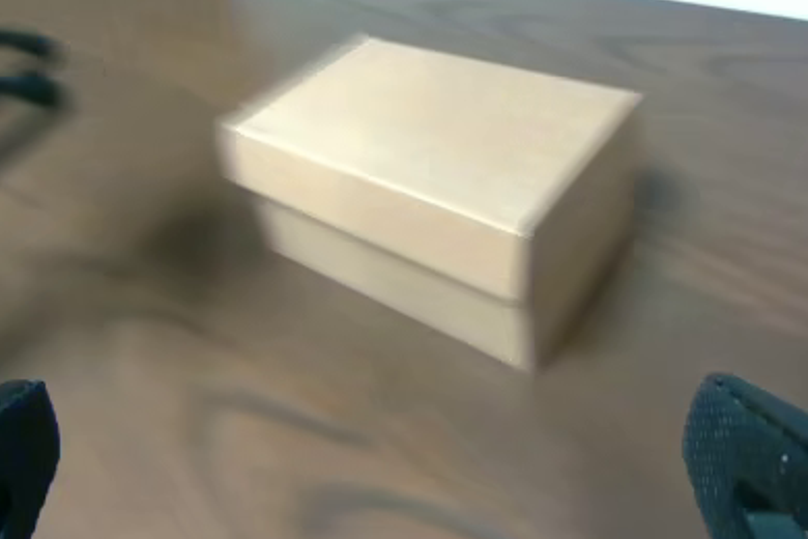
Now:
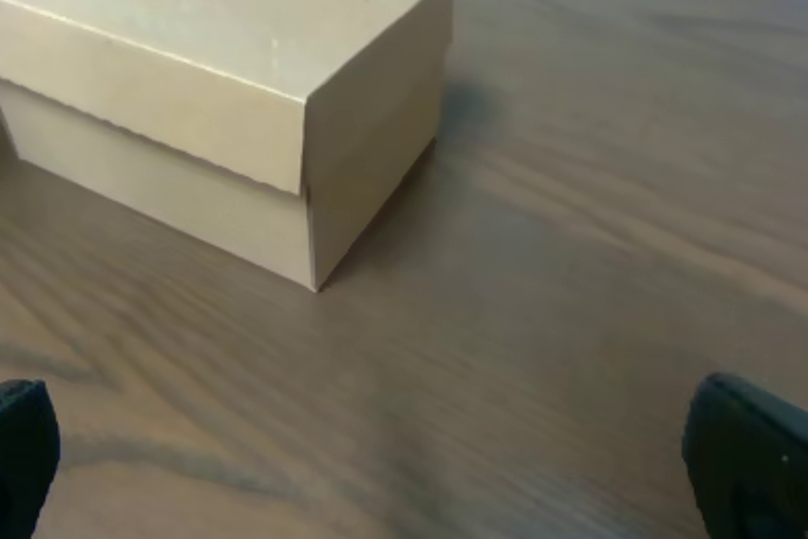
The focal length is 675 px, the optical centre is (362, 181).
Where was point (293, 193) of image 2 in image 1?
[514, 302]
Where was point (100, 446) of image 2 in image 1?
[362, 496]
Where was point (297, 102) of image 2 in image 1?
[520, 236]
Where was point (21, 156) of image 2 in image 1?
[276, 250]
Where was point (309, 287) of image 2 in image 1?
[527, 372]
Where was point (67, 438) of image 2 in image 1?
[335, 488]
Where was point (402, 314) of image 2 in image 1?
[607, 398]
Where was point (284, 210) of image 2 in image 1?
[505, 311]
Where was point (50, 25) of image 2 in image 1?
[318, 166]
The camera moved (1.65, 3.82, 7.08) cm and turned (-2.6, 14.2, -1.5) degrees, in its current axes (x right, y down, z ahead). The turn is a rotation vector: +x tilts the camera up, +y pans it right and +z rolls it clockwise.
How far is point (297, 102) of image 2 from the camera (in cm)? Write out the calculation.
In image 1: (520, 236)
Lens distortion: small
Corrected for the turn = (520, 236) rotated by (2.6, -14.2, 1.5) degrees = (349, 206)
Disparity in y = 206 − 102 = 104 px
Pixels from centre = 206 − 181 = 25 px
Depth = (focal length × move down − pixels from centre × move ahead) / disparity = (675 × 3.82 − 25 × 7.08) / 104 = (2578.5 − 177) / 104 = 2401.5 / 104 = 23.1 cm
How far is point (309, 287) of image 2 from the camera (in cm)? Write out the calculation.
In image 1: (527, 372)
Lens distortion: small
Corrected for the turn = (527, 372) rotated by (2.6, -14.2, 1.5) degrees = (351, 336)
Disparity in y = 336 − 287 = 49 px
Pixels from centre = 336 − 181 = 155 px
Depth = (focal length × move down − pixels from centre × move ahead) / disparity = (675 × 3.82 − 155 × 7.08) / 49 = (2578.5 − 1097.4) / 49 = 1481.1 / 49 = 30.2 cm
